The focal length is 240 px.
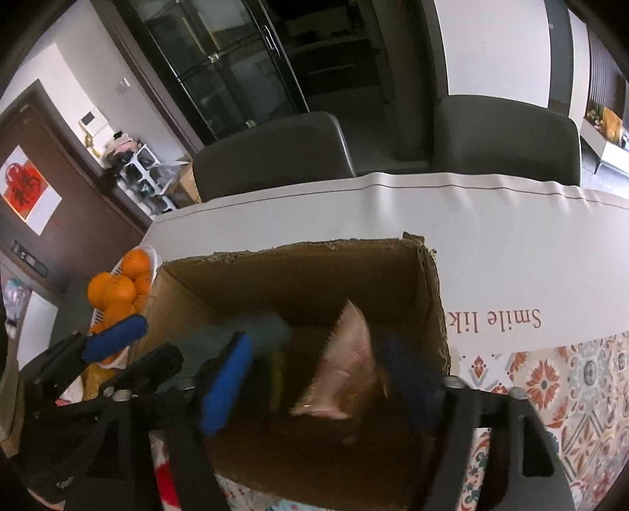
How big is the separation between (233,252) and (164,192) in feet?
5.409

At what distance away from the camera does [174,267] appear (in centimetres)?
19.5

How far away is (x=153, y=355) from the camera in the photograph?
0.099m

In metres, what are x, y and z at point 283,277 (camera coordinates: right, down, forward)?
(-0.026, 0.005, 0.181)

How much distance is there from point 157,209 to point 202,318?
1.883m

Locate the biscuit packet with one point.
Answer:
(346,370)

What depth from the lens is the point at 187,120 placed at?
1207 mm

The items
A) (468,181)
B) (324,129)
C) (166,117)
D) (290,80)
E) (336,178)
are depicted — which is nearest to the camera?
(468,181)

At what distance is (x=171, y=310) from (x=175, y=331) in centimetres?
2.2

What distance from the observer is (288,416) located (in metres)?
0.224

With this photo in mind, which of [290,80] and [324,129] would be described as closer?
[324,129]

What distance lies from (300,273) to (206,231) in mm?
387

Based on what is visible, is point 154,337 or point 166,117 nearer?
point 154,337

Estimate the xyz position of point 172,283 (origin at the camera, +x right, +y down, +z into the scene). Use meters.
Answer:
(-0.149, 0.013, 0.216)

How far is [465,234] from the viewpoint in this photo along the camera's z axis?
0.952 feet

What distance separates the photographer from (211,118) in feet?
4.031

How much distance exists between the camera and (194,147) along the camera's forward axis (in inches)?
52.20

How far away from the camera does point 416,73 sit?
35.11 inches
